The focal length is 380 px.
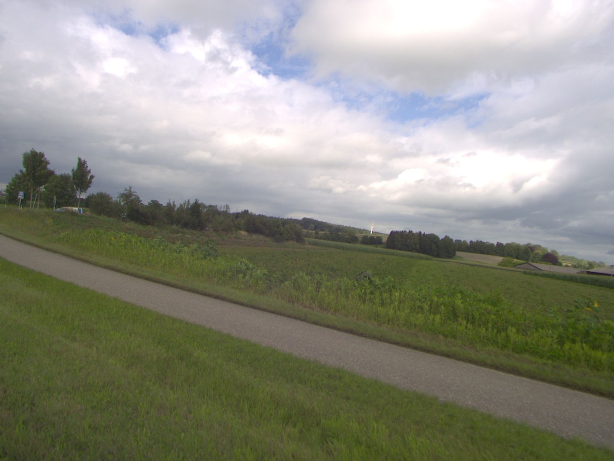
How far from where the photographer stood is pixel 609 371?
6.72 metres

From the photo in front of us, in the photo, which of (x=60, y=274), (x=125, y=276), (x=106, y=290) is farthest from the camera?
(x=125, y=276)

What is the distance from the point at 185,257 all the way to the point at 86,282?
5206 mm

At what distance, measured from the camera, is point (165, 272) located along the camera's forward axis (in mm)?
11904

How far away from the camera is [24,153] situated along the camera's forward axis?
41459mm

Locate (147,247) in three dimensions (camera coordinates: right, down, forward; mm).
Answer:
(-7032, 732, 16243)

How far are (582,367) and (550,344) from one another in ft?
1.96

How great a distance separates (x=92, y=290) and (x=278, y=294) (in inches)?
173

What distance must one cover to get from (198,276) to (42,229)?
1852cm

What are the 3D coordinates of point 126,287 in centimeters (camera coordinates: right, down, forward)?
(-439, 133, 895)

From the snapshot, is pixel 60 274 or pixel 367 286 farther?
pixel 367 286

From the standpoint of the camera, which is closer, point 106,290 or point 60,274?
point 106,290

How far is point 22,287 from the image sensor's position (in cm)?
690

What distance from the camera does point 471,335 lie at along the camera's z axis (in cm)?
788

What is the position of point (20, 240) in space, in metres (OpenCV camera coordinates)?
(-13.13, 0.44, 16.62)

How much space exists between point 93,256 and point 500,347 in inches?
522

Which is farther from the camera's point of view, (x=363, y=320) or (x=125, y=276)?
(x=125, y=276)

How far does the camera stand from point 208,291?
9.68m

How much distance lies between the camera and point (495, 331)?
805cm

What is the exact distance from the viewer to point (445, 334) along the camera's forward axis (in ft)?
26.2

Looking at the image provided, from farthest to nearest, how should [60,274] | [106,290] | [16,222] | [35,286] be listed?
[16,222] → [60,274] → [106,290] → [35,286]

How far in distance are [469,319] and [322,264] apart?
22.3 m

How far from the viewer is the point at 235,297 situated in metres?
9.20
